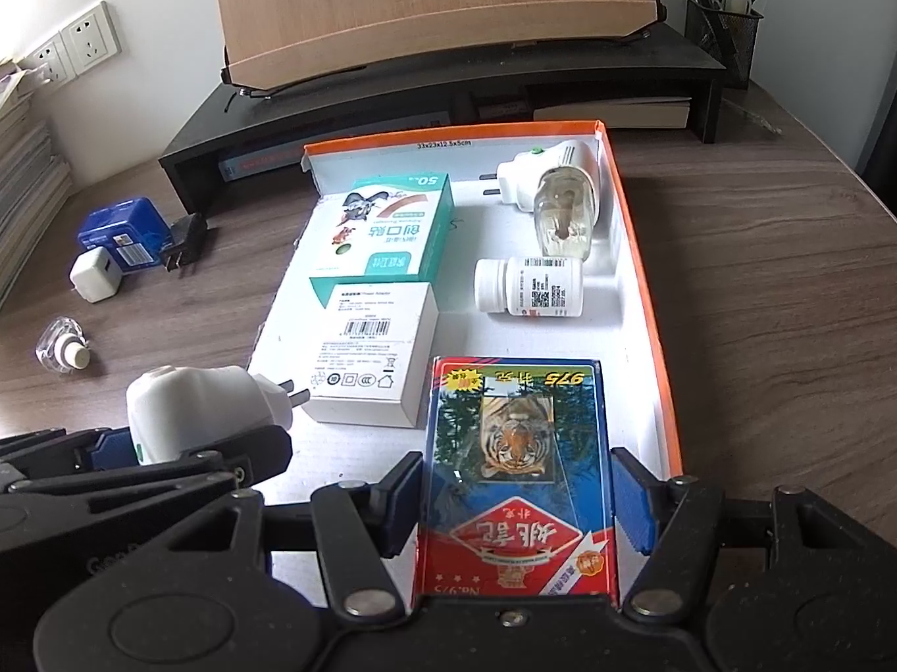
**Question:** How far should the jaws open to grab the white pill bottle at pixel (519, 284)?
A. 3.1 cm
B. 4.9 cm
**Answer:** A

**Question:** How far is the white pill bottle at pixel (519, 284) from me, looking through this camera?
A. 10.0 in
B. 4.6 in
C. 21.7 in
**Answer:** A

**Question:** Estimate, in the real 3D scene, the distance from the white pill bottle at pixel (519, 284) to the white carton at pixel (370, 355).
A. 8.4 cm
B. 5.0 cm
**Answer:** A

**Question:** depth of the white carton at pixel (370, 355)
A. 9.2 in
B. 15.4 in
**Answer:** A

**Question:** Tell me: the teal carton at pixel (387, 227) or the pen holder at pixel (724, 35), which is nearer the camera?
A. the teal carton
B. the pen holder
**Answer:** A

